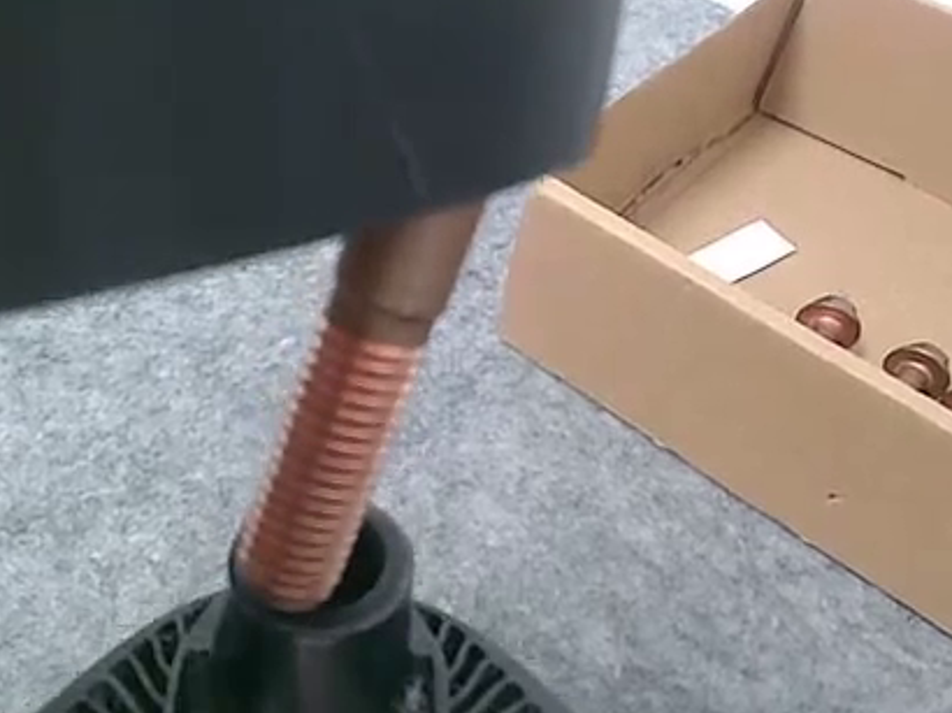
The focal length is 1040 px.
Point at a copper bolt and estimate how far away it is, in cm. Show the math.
Pixel: (918, 365)
Opposite edges: (895, 349), (948, 382)
Apparent size = sqrt((948 - 895)**2 + (382 - 349)**2) = 62 px
Real size ~ 1.9 cm
Depth = focal length * real size / apparent size = 1040 * 1.9 / 62 = 31.9 cm
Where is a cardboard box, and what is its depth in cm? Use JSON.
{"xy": [911, 145], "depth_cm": 41.1}
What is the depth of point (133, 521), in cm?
30.5
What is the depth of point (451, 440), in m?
0.330
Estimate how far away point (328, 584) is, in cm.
10.9
